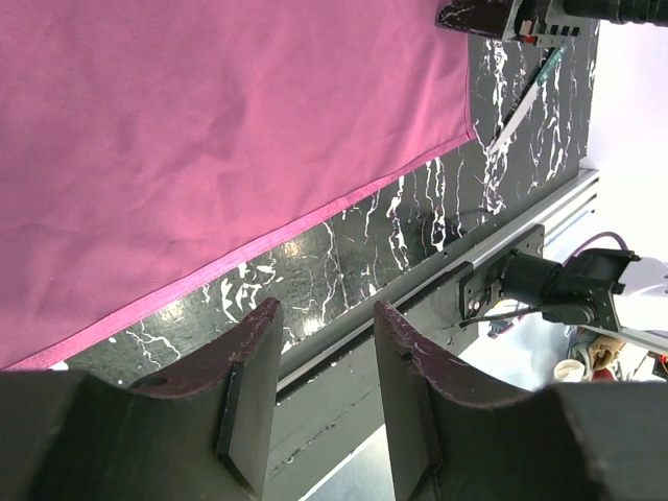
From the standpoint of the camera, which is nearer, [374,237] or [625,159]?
[374,237]

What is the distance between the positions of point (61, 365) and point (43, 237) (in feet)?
0.25

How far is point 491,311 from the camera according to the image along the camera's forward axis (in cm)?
55.0

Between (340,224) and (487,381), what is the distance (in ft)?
0.90

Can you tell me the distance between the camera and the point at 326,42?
29.0cm

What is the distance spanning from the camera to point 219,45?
24.4 cm

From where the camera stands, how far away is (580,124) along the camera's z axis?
1.973ft

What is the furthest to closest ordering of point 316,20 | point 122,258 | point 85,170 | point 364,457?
point 364,457 > point 316,20 > point 122,258 > point 85,170

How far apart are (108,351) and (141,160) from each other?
0.12 meters

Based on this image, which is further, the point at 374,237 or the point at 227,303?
the point at 374,237

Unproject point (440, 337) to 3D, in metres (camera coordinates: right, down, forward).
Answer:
(0.127, 0.100, 0.489)

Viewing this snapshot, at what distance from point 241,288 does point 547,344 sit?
25.75 inches

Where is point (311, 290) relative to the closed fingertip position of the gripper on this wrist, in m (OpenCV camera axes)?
(-0.018, 0.011, 0.192)

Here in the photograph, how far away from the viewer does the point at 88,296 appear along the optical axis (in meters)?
0.23

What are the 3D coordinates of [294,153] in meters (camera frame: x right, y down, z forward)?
(-0.030, -0.073, 0.297)

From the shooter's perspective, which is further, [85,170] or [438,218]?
[438,218]

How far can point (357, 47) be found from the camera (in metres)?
0.31

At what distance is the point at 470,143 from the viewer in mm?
434

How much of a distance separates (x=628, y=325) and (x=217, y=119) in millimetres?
444

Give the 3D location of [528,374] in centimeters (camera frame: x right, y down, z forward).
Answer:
(34.2, 21.2, 71.5)

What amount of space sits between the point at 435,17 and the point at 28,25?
11.87 inches

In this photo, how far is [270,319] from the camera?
115mm

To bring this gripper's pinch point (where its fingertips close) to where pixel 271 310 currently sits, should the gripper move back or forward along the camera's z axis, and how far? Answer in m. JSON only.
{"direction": "back", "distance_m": 0.025}

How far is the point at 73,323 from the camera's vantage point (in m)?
0.23

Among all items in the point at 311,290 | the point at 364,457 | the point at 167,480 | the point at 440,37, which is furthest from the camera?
the point at 364,457

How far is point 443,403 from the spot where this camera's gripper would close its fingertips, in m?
0.09

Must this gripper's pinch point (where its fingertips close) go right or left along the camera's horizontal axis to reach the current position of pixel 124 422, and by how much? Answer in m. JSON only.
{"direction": "left", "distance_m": 0.019}
